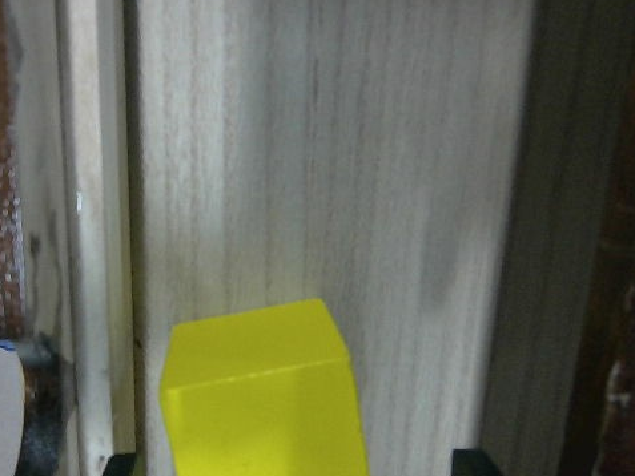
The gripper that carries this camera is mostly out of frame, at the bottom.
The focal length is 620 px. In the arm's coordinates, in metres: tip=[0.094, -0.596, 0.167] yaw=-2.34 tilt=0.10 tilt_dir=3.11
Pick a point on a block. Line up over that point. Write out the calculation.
Block: pixel (258, 394)
Spot straight below the gripper: (293, 474)
Offset right in the image ≈ -0.010 m
Offset up in the image ≈ 0.023 m
Image right, in the arm's axes = (cos(yaw), sin(yaw)) = (cos(-2.34), sin(-2.34)) = (-0.696, -0.718)
Image up, in the arm's axes = (-sin(yaw), cos(yaw)) = (0.718, -0.696)
Move = offset right × image right + offset up × image up = -0.010 × (-0.696, -0.718) + 0.023 × (0.718, -0.696) = (0.023, -0.009) m
New position = tip + move = (0.094, -0.596) + (0.023, -0.009) = (0.117, -0.605) m
Length of the move = √(0.023² + (-0.009)²) = 0.025 m
Lined up before moving (within 0.02 m)? 0.025 ≥ 0.02, so no
